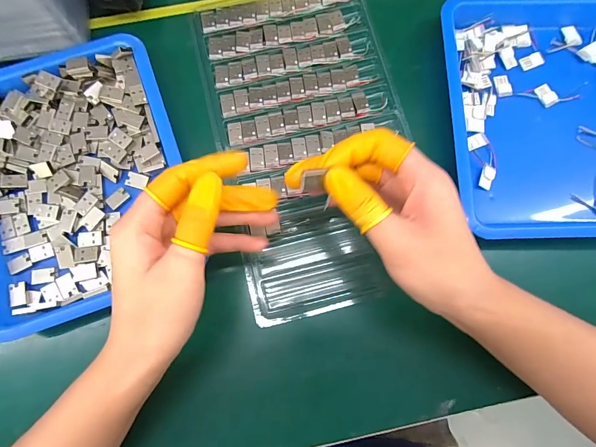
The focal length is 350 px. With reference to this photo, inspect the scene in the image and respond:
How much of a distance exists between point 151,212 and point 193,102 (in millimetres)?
160

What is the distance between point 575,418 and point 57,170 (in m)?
0.43

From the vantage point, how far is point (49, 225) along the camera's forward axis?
11.17 inches

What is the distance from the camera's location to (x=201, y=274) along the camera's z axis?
0.19m

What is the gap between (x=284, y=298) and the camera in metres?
0.28

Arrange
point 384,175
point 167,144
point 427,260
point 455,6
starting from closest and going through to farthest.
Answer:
1. point 427,260
2. point 384,175
3. point 167,144
4. point 455,6

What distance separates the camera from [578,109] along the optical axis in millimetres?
316

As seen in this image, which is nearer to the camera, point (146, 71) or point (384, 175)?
point (384, 175)

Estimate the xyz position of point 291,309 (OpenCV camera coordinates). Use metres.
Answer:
(-0.005, 0.069, 0.280)

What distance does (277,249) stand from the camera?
287mm

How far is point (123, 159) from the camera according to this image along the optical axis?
29.6cm

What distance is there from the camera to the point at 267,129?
307 mm

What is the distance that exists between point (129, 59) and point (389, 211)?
0.838ft

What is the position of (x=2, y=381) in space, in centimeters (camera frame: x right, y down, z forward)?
(-22.8, 12.2, 26.5)

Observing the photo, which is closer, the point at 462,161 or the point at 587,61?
the point at 462,161

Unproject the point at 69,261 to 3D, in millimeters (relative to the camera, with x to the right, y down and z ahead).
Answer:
(-179, 30, 274)

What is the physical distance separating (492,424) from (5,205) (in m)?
1.18

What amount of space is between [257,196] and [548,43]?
0.31 meters

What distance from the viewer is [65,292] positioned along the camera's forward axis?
273 mm

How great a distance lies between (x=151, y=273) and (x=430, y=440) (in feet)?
1.35

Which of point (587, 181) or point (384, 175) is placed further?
point (587, 181)

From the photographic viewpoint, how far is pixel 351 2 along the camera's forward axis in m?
0.34

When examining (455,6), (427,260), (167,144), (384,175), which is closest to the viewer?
(427,260)
